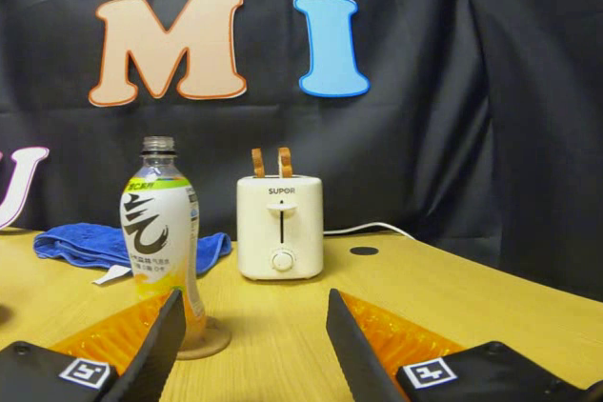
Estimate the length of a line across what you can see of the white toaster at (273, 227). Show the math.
Physical size ≈ 12.5 cm
Edges: (237, 227), (322, 227)
Size in the image = 322 − 237 = 85 px
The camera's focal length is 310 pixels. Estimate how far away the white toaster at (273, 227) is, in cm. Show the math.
Depth = focal length × physical size / size in the image = 310 × 12.5 / 85 = 45.6 cm
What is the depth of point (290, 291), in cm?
39.8
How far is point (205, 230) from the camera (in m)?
0.72
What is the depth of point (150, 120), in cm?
69.7
